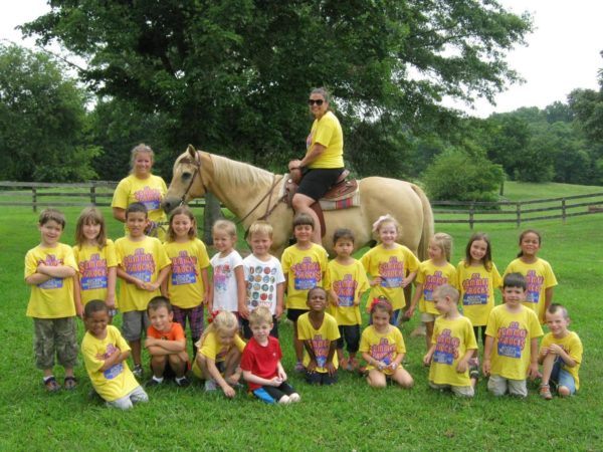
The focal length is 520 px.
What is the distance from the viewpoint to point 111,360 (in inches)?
155

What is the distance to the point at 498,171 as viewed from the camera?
4503cm

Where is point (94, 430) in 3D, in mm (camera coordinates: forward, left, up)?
(3602, 1436, -1422)

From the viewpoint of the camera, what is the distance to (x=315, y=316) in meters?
4.55

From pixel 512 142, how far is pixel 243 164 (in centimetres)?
6539

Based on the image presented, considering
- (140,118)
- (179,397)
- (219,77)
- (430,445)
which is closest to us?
(430,445)

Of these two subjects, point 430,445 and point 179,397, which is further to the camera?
point 179,397

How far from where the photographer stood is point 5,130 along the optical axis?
31.3 metres

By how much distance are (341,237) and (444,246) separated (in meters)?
1.10

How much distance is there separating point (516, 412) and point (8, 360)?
183 inches

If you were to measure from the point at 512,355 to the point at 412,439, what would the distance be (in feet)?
4.22

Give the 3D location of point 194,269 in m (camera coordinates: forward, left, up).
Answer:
(4.66, 0.96, -0.39)

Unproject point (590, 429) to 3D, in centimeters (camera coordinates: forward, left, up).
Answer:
(373, -208, -147)

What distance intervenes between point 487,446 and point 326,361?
5.19ft

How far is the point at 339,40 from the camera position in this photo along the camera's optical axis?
40.5 feet

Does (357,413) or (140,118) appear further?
(140,118)

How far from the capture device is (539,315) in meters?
5.00

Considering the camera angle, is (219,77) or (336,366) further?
(219,77)

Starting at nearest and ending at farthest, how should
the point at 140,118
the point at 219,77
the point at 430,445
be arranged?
1. the point at 430,445
2. the point at 219,77
3. the point at 140,118

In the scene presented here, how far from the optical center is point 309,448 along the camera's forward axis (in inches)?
133

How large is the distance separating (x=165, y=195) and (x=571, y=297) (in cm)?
641

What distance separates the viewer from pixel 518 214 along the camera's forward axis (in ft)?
73.1

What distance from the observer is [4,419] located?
12.5 ft
